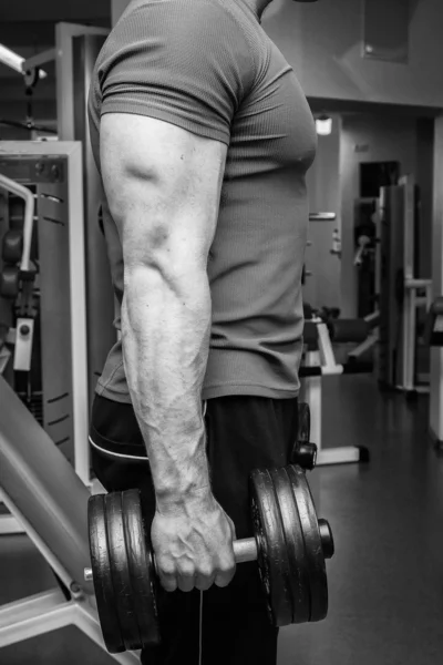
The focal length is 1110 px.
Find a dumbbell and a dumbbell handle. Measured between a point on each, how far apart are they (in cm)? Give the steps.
Dumbbell: pixel (269, 545), depth ≈ 162.5 cm
Dumbbell handle: pixel (250, 548), depth ≈ 164.2 cm
Offset across the image ≈ 2.8 cm
Depth offset = 164.2 − 162.5 = 1.7 cm
Straight-line distance = √(offset across the image² + depth offset²) = √(2.8² + 1.7²) = 3.3 cm
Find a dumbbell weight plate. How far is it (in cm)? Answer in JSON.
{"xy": [103, 575], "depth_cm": 162.4}
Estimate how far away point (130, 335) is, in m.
1.595
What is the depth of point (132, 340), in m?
1.592
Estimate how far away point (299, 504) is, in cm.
165.6
